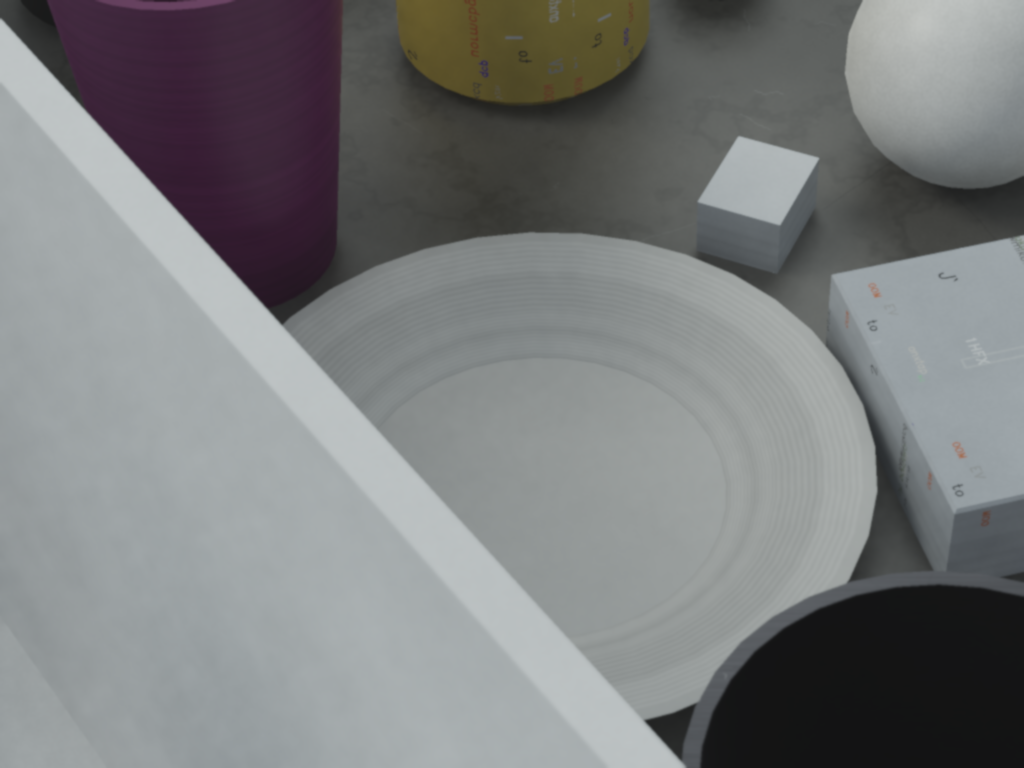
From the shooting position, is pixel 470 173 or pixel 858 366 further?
pixel 470 173

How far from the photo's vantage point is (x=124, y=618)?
446 mm

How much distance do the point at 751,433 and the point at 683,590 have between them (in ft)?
0.16

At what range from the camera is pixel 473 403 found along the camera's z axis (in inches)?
23.74

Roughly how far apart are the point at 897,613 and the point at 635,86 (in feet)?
0.99

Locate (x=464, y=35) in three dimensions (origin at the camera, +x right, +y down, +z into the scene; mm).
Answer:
(-13, -97, 669)

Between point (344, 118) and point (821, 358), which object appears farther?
point (344, 118)

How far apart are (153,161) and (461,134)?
11.8 centimetres

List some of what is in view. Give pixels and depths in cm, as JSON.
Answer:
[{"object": "plate", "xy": [613, 438], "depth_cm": 59.3}]

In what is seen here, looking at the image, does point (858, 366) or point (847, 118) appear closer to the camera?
point (858, 366)

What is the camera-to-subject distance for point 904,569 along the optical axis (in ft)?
1.86

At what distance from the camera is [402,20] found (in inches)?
27.20

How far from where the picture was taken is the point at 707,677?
0.53 m

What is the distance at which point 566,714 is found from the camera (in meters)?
0.27

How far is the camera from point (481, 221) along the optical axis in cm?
65.6

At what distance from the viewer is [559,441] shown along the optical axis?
593 mm

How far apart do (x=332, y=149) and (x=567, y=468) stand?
0.343 feet

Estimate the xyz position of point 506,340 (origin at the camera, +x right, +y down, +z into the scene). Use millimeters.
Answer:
(-1, -11, 615)
